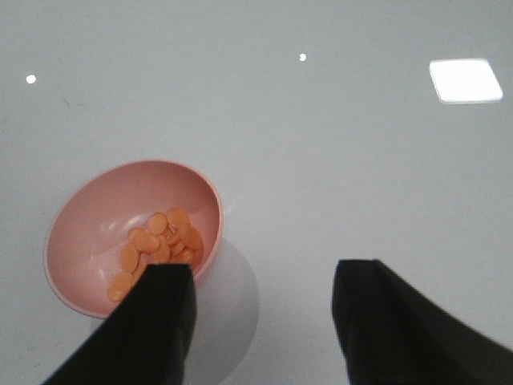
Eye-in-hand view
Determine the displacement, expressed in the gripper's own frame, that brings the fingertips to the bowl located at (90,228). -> left: 13.7 centimetres / down: 7.7 centimetres / forward: 19.0 centimetres
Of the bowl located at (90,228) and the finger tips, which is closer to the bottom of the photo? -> the finger tips
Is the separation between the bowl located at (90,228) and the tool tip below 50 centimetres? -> yes
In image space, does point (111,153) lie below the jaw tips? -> no
